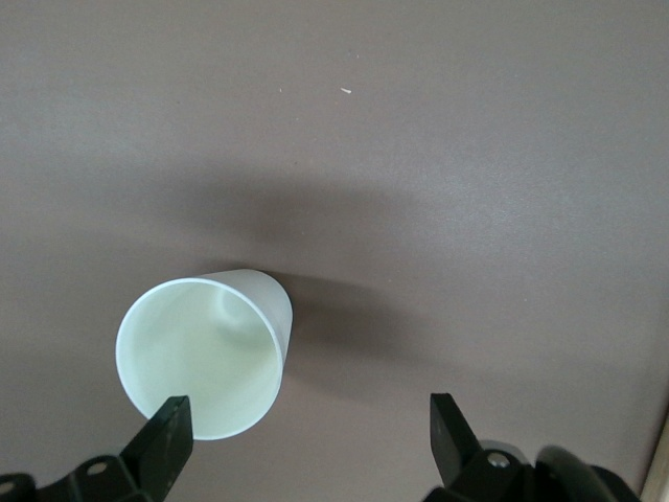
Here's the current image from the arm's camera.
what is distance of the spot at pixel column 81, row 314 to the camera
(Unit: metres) 0.272 metres
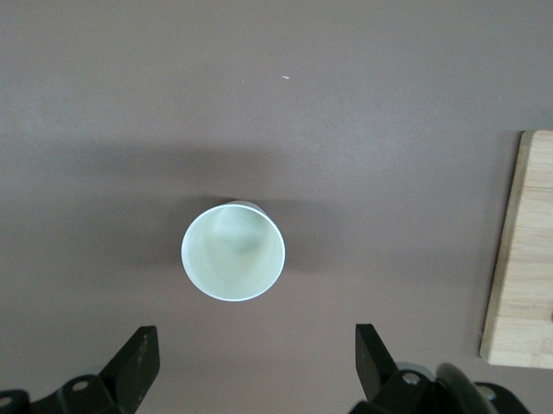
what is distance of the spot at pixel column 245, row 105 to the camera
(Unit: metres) 0.308 metres
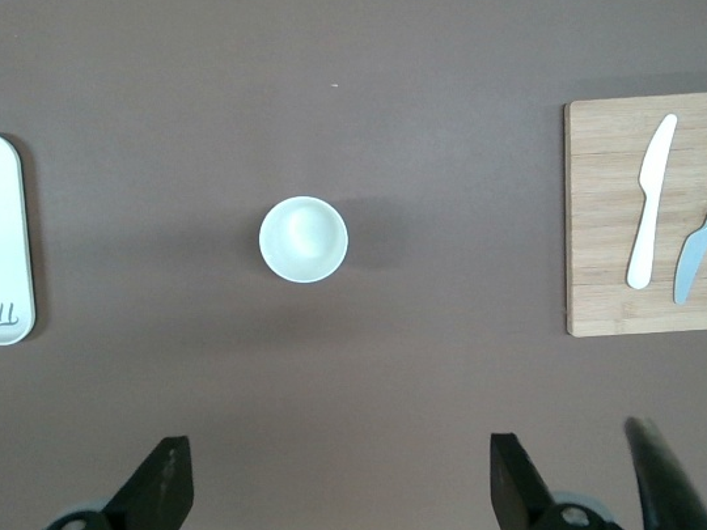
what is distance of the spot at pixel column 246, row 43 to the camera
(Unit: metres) 0.501 metres
